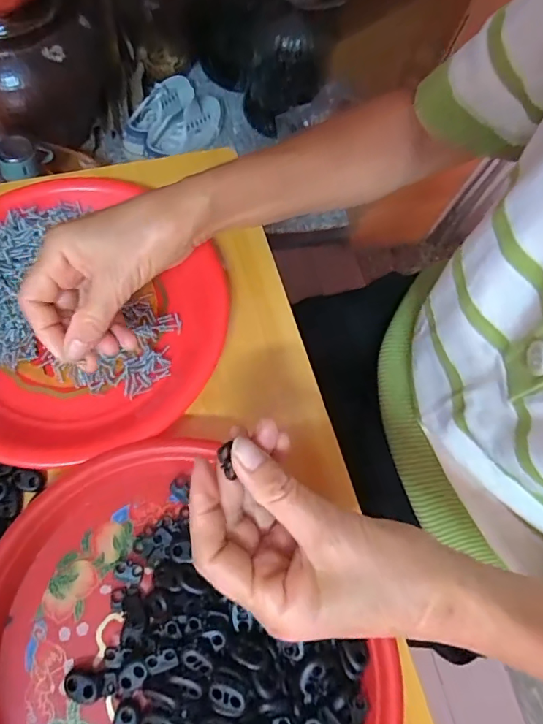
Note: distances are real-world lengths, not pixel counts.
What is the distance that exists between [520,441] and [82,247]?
26.1cm

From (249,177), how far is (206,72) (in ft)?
3.061

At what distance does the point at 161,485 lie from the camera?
315 mm

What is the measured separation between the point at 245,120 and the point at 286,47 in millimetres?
182

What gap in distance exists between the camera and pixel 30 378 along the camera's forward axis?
324 mm

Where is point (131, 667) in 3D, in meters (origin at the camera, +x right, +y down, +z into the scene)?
(-0.083, 0.170, 0.269)

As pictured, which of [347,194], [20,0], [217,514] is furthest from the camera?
[20,0]

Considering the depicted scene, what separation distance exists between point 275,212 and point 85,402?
0.191m

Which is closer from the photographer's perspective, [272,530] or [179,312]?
[272,530]

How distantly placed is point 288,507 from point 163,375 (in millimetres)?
154

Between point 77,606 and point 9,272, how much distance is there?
0.238m

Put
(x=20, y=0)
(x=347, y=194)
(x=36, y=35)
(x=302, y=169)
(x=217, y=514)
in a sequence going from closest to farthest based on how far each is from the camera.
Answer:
(x=217, y=514) < (x=302, y=169) < (x=347, y=194) < (x=20, y=0) < (x=36, y=35)

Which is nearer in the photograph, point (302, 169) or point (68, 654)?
point (68, 654)

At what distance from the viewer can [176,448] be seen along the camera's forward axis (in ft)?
0.993

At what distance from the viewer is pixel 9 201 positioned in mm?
353

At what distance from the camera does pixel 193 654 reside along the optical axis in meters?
0.264

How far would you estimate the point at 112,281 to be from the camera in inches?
10.34

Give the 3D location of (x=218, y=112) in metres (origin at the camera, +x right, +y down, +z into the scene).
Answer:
(-0.126, -0.536, 0.958)

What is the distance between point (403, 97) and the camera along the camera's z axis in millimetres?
352

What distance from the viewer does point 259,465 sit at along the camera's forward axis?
0.231 m

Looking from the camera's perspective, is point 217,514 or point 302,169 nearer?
point 217,514

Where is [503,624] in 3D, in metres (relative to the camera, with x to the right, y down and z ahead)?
(0.095, 0.111, 0.233)

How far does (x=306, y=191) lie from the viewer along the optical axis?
32.9 cm
